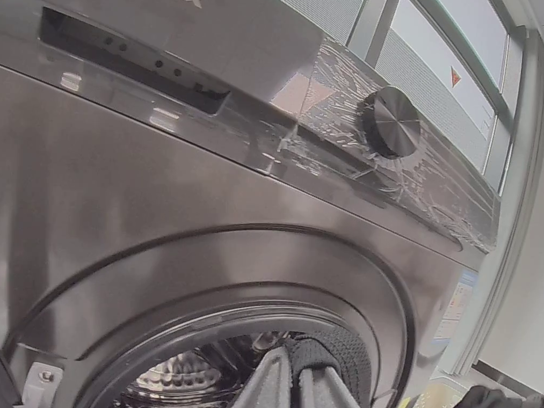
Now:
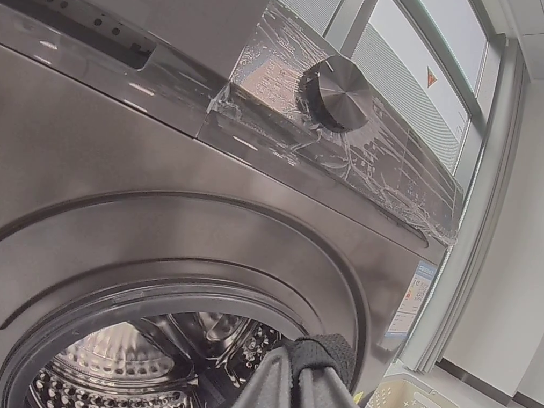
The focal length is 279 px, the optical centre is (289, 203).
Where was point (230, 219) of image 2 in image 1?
[297, 245]
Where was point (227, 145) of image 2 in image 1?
[293, 178]
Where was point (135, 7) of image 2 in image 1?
[204, 54]
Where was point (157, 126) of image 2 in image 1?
[232, 166]
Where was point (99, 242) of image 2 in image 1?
[179, 274]
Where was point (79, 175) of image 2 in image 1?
[160, 216]
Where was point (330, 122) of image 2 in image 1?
[385, 150]
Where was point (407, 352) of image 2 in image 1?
[445, 357]
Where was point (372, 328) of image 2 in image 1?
[418, 337]
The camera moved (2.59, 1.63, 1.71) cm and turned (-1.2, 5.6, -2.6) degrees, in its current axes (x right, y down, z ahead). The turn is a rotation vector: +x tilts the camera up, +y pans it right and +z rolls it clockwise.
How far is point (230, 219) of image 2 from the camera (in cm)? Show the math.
In image 1: (297, 245)
Lens distortion: small
Without the rotation = (297, 245) rotated by (1.2, -5.6, 2.6) degrees = (268, 239)
Parallax in x = 268 - 230 = 38 px
Pixels from centre = 268 - 289 = -21 px
Depth = (focal length * move right - pixels from centre * move ahead) / parallax = (279 * 2.59 - (-21) * 1.71) / 38 = (722.61 - (-35.91)) / 38 = 758.52 / 38 = 20.0 cm
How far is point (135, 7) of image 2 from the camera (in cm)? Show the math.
In image 1: (204, 54)
Lens distortion: too large to triangulate
Estimated depth: about 12.1 cm
